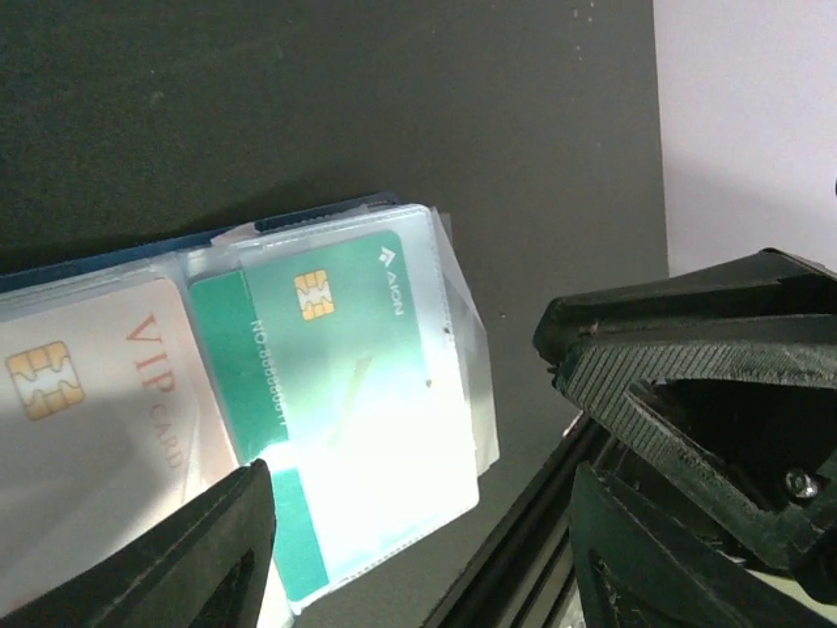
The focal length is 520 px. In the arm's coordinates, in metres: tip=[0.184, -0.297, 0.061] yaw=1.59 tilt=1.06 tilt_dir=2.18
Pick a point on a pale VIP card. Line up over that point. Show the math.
Pale VIP card: pixel (106, 391)
Spot straight below the gripper: (422, 495)
Offset right in the image ≈ -0.037 m
Offset up in the image ≈ 0.019 m
Image right, in the arm's axes = (cos(yaw), sin(yaw)) = (cos(1.59), sin(1.59)) = (-0.019, 1.000)
Image up, in the arm's axes = (-sin(yaw), cos(yaw)) = (-1.000, -0.019)
Move = offset right * image right + offset up * image up = -0.037 * (-0.019, 1.000) + 0.019 * (-1.000, -0.019) = (-0.018, -0.037) m
Target = tip + move = (0.184, -0.297) + (-0.018, -0.037) = (0.166, -0.334) m
Distance to move = sqrt((-0.018)^2 + (-0.037)^2) = 0.041 m
Already lined up (within 0.02 m)? 0.041 >= 0.02, so no
